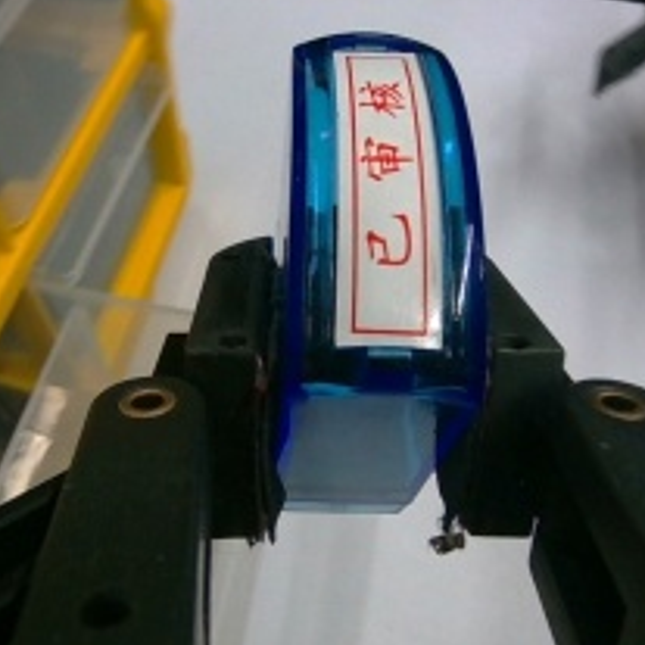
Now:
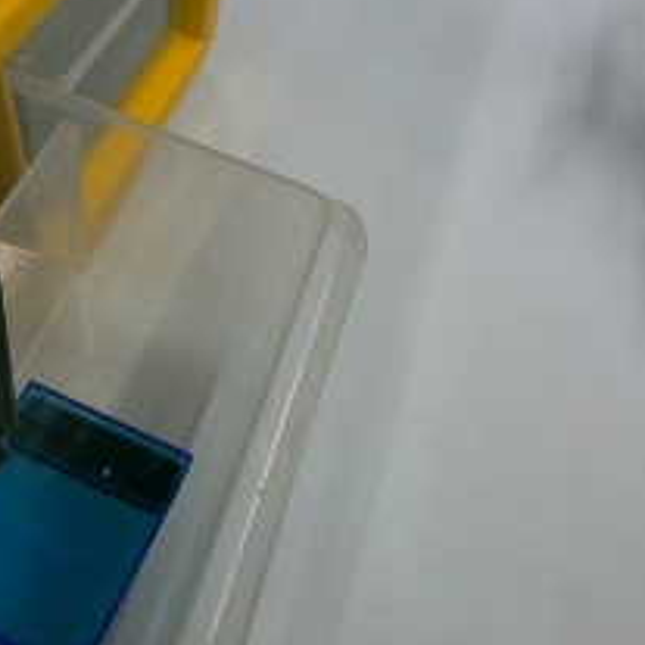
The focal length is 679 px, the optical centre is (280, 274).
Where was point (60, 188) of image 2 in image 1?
[83, 350]
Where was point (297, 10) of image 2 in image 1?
[260, 133]
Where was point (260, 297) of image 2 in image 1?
hidden
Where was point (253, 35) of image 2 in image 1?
[227, 164]
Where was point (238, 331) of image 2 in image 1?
hidden
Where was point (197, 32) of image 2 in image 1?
[177, 179]
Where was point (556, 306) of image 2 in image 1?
hidden
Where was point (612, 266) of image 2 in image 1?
[561, 297]
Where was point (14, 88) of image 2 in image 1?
[40, 290]
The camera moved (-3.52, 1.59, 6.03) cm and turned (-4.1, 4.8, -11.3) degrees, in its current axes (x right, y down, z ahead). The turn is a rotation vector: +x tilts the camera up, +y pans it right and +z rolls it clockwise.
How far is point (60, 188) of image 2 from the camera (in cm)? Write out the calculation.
Match in image 1: (83, 350)
Lens distortion: small
Corrected for the turn = (83, 350) rotated by (4.1, -4.8, 11.3) degrees = (14, 256)
Parallax in y = 256 - 188 = 68 px
Pixels from centre = 256 - 274 = -18 px
Depth = (focal length * move down - pixels from centre * move ahead) / parallax = (679 * 1.59 - (-18) * 6.03) / 68 = (1079.61 - (-108.54)) / 68 = 1188.15 / 68 = 17.5 cm
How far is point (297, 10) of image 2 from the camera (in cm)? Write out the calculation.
Match in image 1: (260, 133)
Lens distortion: small
Corrected for the turn = (260, 133) rotated by (4.1, -4.8, 11.3) degrees = (236, 74)
Parallax in y = 74 - 10 = 64 px
Pixels from centre = 74 - 274 = -200 px
Depth = (focal length * move down - pixels from centre * move ahead) / parallax = (679 * 1.59 - (-200) * 6.03) / 64 = (1079.61 - (-1206)) / 64 = 2285.61 / 64 = 35.7 cm
